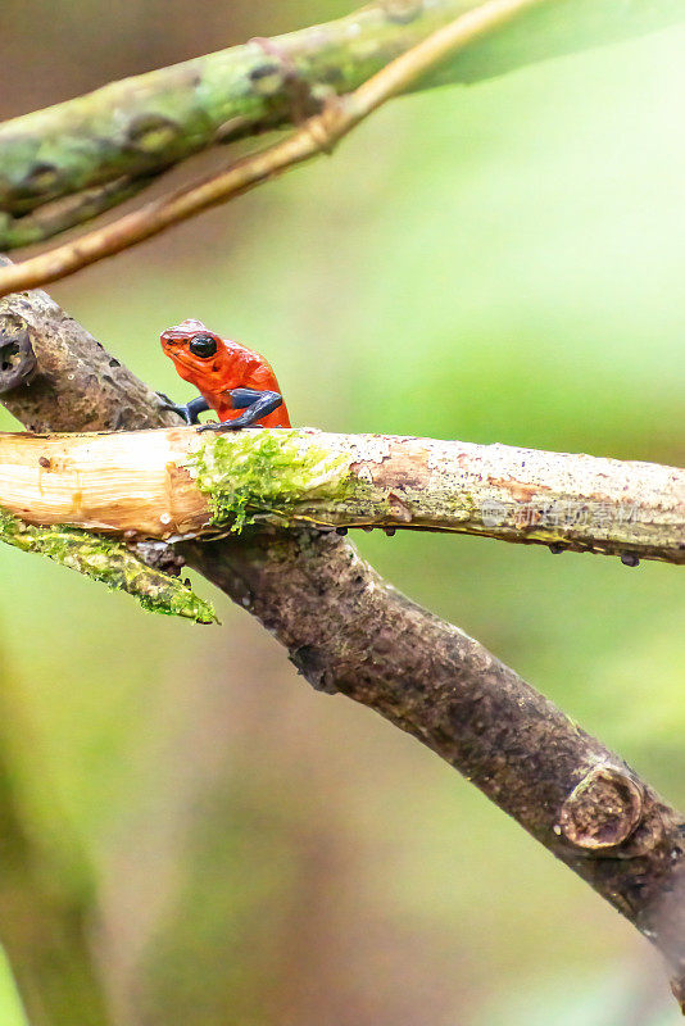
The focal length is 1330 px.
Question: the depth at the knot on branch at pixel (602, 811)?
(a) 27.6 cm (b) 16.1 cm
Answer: b

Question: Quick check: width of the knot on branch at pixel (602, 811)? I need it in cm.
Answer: 1.1 cm.

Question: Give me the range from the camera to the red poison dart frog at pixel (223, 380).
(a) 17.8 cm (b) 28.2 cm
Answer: a

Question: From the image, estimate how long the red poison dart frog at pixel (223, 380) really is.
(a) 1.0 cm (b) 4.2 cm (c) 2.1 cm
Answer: c

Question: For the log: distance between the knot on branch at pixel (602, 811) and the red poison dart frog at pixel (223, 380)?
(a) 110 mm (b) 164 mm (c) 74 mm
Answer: c

